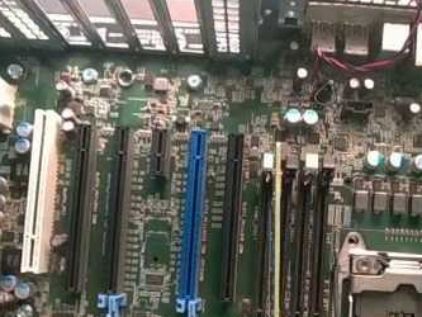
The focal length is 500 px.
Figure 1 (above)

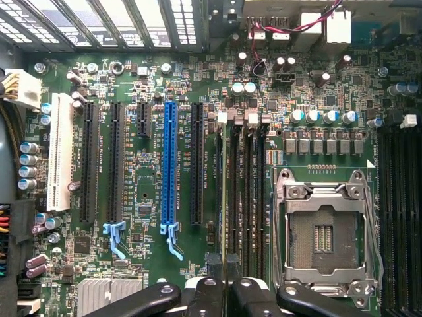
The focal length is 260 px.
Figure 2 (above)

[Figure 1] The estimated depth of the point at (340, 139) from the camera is 27.9 centimeters.
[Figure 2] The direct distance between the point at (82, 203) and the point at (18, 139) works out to 7.1 centimeters.
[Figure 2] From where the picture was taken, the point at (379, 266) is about 19.2 centimeters away.
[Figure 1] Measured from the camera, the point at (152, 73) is 29.3 centimeters away.
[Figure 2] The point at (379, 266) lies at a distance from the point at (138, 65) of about 24.1 centimeters.
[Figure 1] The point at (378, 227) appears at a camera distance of 27.0 centimeters.
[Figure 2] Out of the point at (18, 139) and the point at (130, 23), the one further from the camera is the point at (18, 139).
